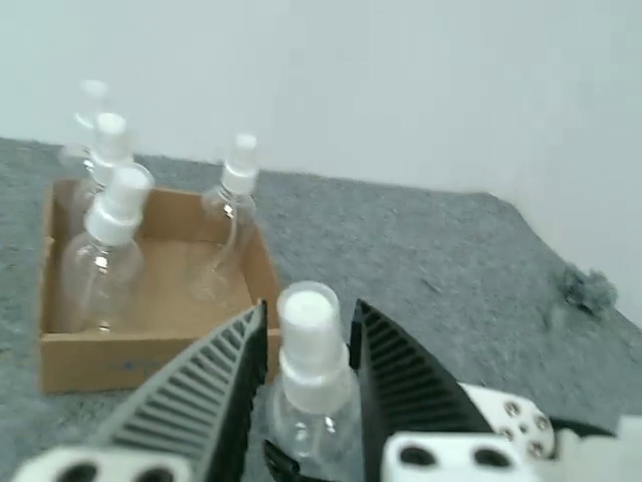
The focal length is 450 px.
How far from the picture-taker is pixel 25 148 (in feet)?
1.387

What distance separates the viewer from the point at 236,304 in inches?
14.19

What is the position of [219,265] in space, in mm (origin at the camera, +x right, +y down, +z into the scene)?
(-86, 18, 387)

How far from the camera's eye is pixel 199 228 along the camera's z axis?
0.411 meters

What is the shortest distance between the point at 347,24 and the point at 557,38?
288mm

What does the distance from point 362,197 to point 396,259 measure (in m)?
0.113

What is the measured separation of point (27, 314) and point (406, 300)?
1.024 feet

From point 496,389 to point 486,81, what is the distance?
1.252ft

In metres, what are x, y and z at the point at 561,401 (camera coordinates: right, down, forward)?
(0.218, 0.141, 0.410)

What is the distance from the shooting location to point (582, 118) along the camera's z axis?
631 millimetres

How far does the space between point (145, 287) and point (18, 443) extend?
0.131 metres

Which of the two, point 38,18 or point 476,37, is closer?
point 38,18

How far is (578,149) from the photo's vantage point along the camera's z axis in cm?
64.1

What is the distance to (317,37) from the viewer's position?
1.537 ft

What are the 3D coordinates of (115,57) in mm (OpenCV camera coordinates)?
(-187, -171, 418)

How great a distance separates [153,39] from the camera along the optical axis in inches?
16.46

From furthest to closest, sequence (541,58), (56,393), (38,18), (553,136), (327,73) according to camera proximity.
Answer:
1. (553,136)
2. (541,58)
3. (327,73)
4. (38,18)
5. (56,393)

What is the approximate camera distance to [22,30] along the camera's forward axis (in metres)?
0.375

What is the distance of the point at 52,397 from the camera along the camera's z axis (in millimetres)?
263

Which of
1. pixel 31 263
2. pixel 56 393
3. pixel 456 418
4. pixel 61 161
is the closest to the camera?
pixel 456 418

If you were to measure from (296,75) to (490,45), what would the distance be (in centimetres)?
23.9

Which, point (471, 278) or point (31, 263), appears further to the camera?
point (471, 278)

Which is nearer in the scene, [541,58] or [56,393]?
[56,393]
